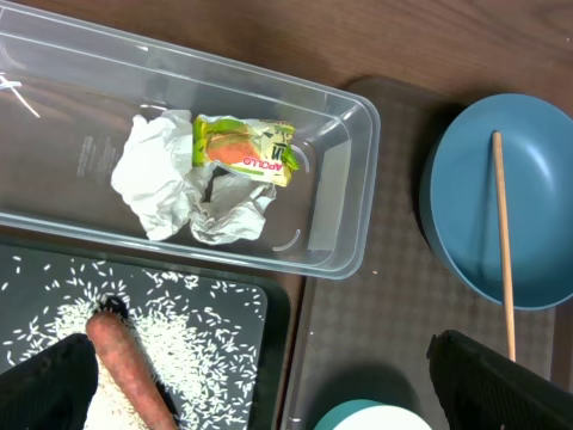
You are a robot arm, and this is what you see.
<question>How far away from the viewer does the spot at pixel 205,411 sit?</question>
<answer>Approximately 323 millimetres</answer>
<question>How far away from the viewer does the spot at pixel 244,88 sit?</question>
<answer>Approximately 286 millimetres</answer>
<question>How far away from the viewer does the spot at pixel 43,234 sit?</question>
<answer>Approximately 300 millimetres</answer>
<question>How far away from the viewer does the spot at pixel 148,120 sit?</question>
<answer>Approximately 333 millimetres</answer>
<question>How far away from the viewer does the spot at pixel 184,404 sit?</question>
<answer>Approximately 319 millimetres</answer>
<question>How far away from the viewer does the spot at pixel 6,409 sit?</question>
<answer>Approximately 61 millimetres</answer>
